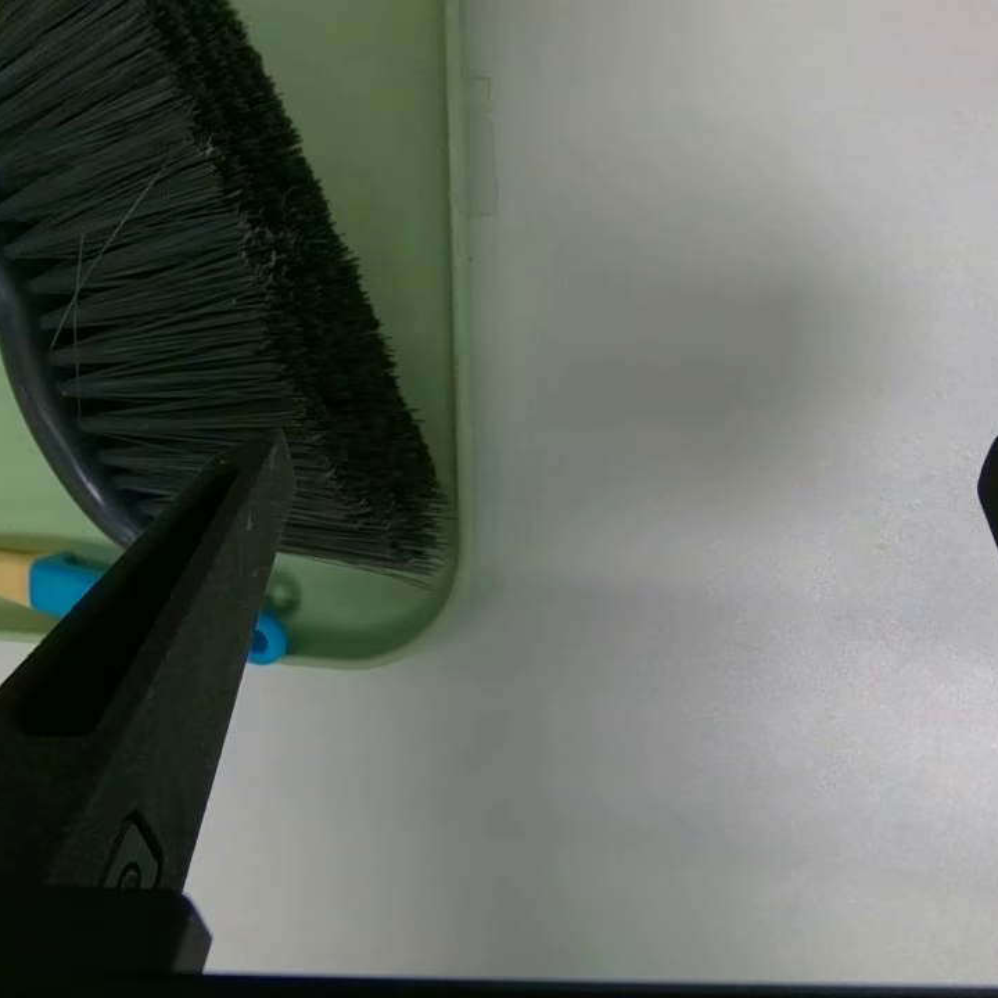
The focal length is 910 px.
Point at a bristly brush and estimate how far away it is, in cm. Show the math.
Pixel: (155, 268)
Endpoints: (0, 348), (309, 170)
Apparent size = √((309 - 0)² + (348 - 170)²) = 357 px
True size ≈ 7.8 cm
Distance = focal length · true size / apparent size = 910 · 7.8 / 357 = 19.9 cm
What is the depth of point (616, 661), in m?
0.229
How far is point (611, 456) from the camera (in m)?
0.220
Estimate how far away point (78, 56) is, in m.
0.179
